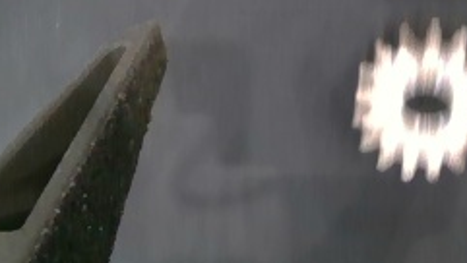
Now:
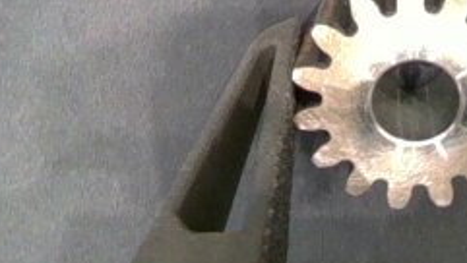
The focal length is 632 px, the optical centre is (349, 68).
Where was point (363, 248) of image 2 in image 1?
[376, 201]
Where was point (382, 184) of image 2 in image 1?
[395, 159]
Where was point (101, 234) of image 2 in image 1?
[200, 176]
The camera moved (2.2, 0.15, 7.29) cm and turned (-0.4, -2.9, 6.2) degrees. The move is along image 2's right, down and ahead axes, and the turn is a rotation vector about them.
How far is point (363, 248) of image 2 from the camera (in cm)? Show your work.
Same point in image 1: (376, 201)
Lens distortion: small
Corrected for the turn = (376, 201) rotated by (0.4, 2.9, -6.2) degrees = (422, 191)
Disparity in x = 422 - 363 = 59 px
Pixels from centre = 422 - 349 = 73 px
Depth = (focal length * move right - pixels from centre * move ahead) / disparity = (632 * 2.2 - 73 * 7.29) / 59 = (1390.4 - 532.17) / 59 = 858.23 / 59 = 14.5 cm
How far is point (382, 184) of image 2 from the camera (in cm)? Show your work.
Same point in image 1: (395, 159)
Lens distortion: small
Corrected for the turn = (395, 159) rotated by (0.4, 2.9, -6.2) degrees = (437, 148)
Disparity in x = 437 - 382 = 55 px
Pixels from centre = 437 - 349 = 88 px
Depth = (focal length * move right - pixels from centre * move ahead) / disparity = (632 * 2.2 - 88 * 7.29) / 55 = (1390.4 - 641.52) / 55 = 748.88 / 55 = 13.6 cm
